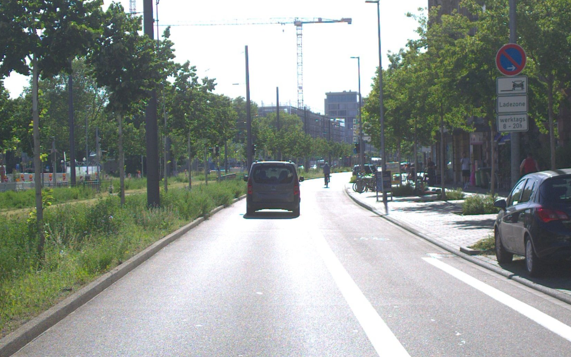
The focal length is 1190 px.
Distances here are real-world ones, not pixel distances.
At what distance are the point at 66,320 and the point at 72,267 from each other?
478cm

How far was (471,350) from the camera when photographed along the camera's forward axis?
1003 cm

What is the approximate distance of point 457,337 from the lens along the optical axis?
1096 cm

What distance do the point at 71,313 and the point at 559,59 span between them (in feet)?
57.7

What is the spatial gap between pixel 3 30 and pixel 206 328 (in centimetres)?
759

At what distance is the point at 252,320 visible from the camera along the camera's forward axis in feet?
39.1

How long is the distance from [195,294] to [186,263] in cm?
468

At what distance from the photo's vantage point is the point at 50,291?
1362 cm

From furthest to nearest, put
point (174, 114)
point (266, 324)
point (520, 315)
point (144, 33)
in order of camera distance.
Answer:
1. point (174, 114)
2. point (144, 33)
3. point (520, 315)
4. point (266, 324)

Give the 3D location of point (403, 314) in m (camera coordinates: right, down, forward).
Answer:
(1.25, 1.43, 12.61)

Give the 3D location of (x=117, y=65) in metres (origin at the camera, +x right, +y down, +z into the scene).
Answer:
(-3.73, -2.50, 26.51)

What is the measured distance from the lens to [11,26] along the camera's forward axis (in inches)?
660

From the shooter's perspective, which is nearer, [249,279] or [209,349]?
[209,349]

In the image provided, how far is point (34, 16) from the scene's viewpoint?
17.4 metres

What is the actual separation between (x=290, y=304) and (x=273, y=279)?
2926mm

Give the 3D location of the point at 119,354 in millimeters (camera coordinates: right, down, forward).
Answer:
(-1344, 1421, 9651)

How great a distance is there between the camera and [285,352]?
9938mm

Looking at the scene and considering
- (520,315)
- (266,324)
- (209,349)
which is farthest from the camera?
(520,315)

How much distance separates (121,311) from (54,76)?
5802 millimetres

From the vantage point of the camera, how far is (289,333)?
36.4ft

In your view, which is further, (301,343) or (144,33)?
(144,33)

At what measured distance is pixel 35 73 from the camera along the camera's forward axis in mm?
17371
